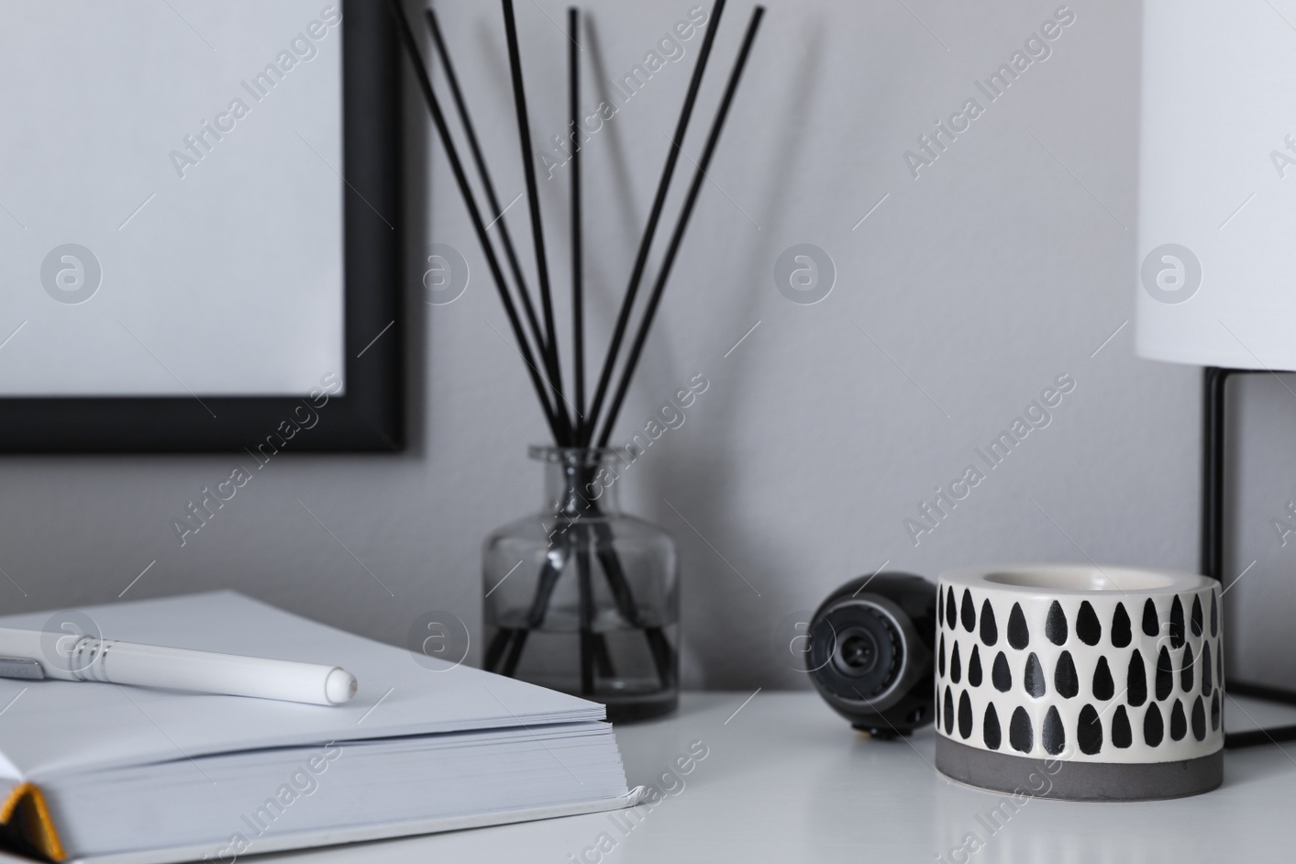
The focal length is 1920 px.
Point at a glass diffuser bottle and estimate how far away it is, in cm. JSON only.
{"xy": [584, 592], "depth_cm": 70.7}
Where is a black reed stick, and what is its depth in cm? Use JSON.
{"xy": [578, 353], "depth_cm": 72.9}
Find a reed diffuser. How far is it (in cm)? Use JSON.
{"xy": [580, 540], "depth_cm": 70.8}
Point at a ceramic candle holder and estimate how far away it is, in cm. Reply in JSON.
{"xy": [1081, 682], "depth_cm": 59.5}
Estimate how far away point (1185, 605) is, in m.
0.602
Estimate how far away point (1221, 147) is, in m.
0.632
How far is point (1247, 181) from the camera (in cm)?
62.3
